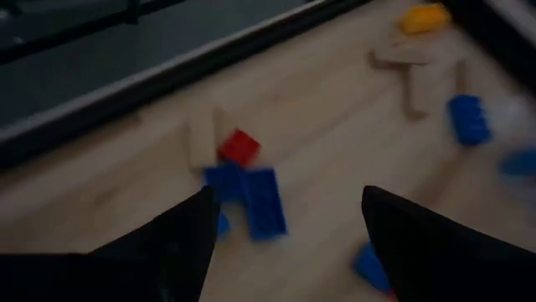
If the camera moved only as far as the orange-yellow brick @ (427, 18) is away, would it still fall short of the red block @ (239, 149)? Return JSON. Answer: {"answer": "no"}
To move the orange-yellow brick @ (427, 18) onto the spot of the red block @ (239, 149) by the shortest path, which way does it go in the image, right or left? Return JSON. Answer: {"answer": "left"}
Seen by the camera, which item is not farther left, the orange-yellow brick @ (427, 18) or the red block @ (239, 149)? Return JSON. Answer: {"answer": "the orange-yellow brick"}
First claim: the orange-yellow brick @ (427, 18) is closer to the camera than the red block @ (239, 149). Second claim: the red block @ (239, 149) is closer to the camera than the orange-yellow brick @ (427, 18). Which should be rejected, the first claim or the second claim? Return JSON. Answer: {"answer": "the first claim"}
